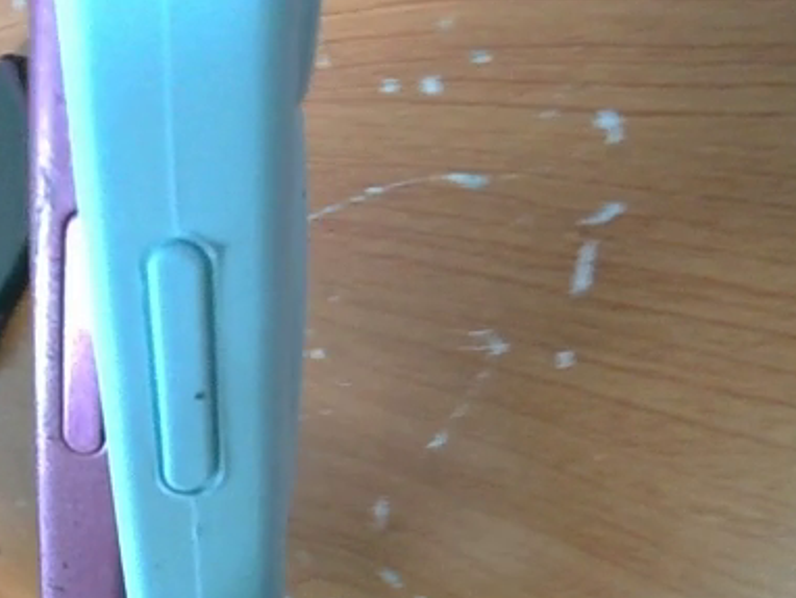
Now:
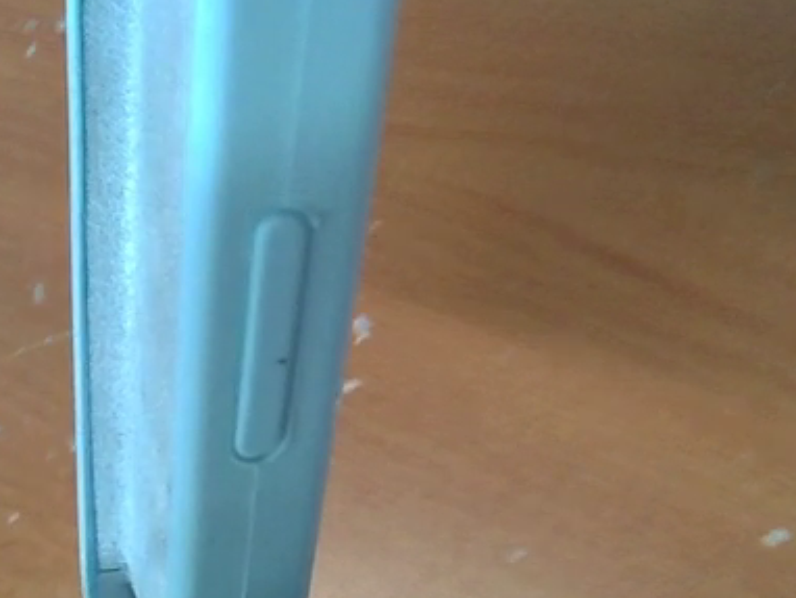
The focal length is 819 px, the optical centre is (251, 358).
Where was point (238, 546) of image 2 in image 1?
moved
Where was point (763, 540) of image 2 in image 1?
out of view
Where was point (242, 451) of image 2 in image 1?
moved
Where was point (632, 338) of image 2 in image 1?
out of view
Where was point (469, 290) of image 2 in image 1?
[772, 10]
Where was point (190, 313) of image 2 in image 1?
moved
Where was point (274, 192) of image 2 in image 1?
moved
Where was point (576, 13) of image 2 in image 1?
out of view
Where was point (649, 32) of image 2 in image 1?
out of view
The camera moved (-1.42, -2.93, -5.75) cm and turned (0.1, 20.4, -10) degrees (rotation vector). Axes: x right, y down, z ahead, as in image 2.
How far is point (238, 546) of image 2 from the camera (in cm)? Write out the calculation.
Same point in image 1: it moved, so can't triangulate
Depth by eye ~ 6.0 cm
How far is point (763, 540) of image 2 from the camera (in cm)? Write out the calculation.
Same point in image 1: out of view, so can't triangulate
Depth by eye ~ 18.8 cm
